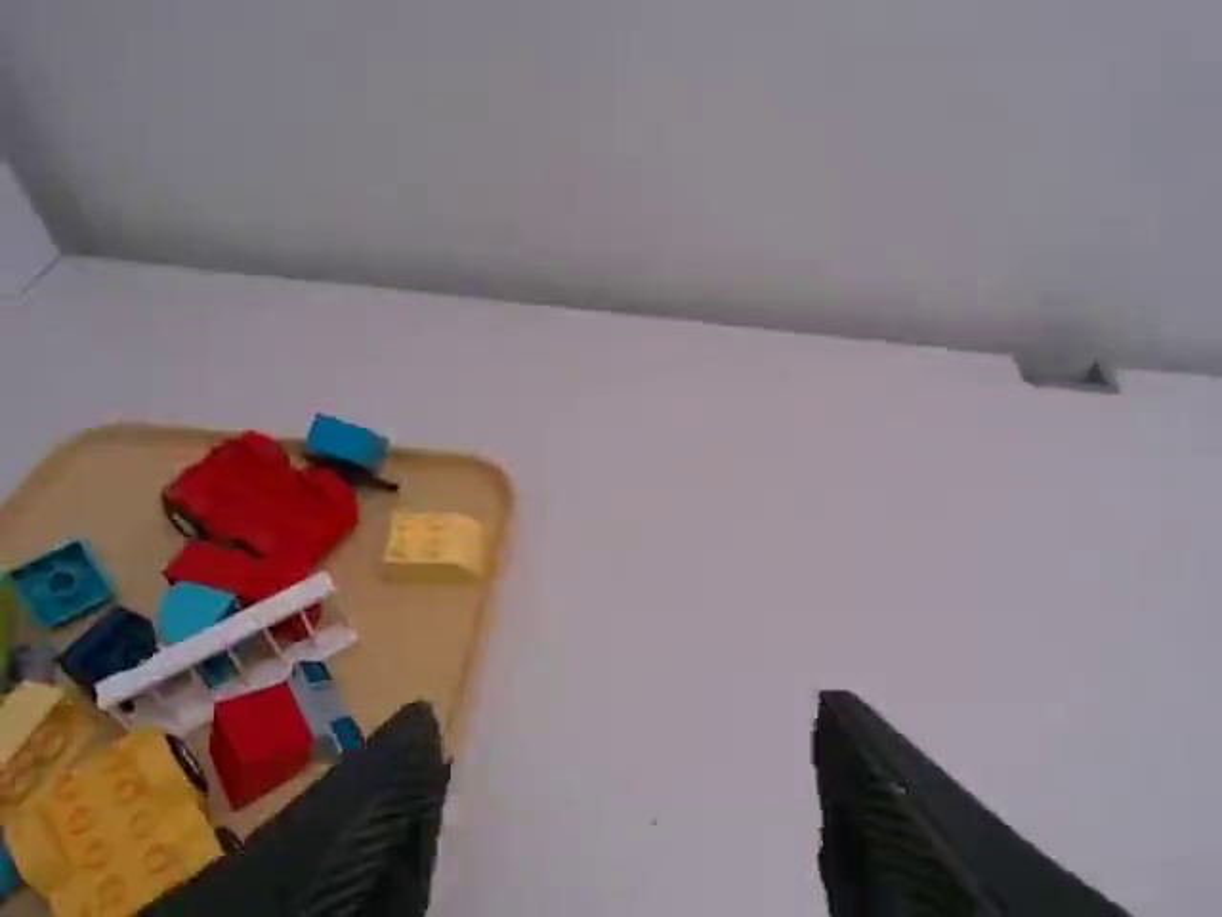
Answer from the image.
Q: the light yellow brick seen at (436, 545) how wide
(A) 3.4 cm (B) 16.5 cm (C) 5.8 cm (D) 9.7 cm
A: (A)
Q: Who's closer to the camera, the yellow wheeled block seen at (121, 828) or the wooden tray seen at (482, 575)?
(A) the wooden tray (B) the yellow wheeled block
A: (B)
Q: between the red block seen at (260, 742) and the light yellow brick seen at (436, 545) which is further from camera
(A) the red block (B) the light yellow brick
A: (B)
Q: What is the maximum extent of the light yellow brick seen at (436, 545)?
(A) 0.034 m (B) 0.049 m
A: (B)
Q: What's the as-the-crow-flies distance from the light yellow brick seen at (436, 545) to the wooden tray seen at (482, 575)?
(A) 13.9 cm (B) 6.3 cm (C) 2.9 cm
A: (C)
